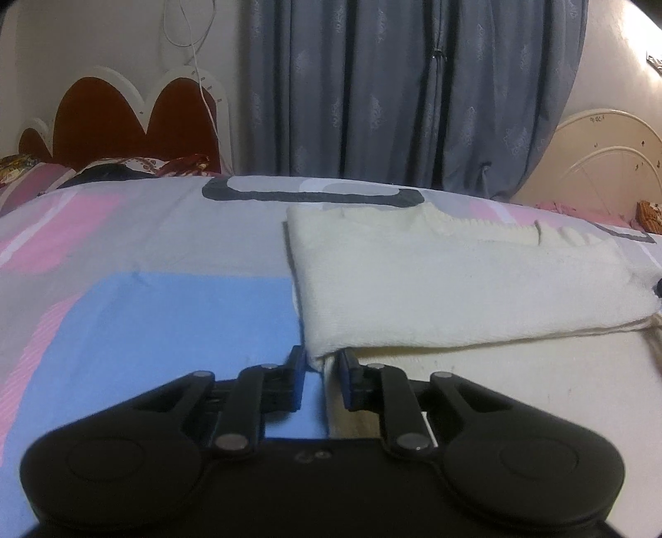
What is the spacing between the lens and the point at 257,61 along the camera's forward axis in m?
0.86

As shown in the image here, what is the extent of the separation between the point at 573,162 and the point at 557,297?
1384 millimetres

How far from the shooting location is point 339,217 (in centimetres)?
26.2

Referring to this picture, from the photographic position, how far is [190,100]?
96.3 centimetres

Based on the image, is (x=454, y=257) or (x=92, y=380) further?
(x=454, y=257)

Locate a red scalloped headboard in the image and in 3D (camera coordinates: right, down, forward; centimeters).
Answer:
(124, 120), at (-84.7, -67.9, 97.7)

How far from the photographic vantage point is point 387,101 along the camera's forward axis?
96.9 centimetres

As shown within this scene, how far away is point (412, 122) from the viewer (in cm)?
102.4

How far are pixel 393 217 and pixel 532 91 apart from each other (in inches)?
46.04

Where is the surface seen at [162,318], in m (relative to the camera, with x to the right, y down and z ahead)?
(-0.098, 0.023, 0.168)

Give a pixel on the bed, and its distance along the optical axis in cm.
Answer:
(145,323), 16.4 cm

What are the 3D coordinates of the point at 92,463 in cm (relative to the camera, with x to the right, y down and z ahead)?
(-4.9, 3.9, 4.2)

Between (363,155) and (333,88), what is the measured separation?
0.917 ft

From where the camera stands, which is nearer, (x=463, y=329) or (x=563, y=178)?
(x=463, y=329)

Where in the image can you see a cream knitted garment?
(455, 286)

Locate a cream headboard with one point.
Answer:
(604, 153)

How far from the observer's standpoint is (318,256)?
0.21 metres

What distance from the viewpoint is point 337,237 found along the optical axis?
232 mm

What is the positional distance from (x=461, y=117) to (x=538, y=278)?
987 mm

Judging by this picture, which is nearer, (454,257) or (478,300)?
(478,300)

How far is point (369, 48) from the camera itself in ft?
2.73
